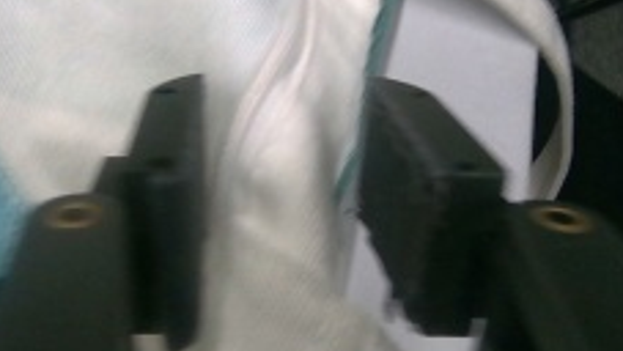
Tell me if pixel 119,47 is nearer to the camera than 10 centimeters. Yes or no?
no
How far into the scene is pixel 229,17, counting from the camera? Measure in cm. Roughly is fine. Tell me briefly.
Along the camera's viewing axis, pixel 229,17 is 16 centimeters out.
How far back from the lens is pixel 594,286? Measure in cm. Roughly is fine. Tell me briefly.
Pixel 594,286 appears at a camera distance of 7 centimeters.
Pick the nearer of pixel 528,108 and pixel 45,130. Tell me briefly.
The nearer to the camera, of pixel 528,108 and pixel 45,130, is pixel 45,130.
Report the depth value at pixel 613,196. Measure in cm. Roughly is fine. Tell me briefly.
From the lens, pixel 613,196 is about 34 centimeters away.
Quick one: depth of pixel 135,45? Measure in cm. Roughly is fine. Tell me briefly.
The range from the camera to pixel 135,45 is 16 centimeters.
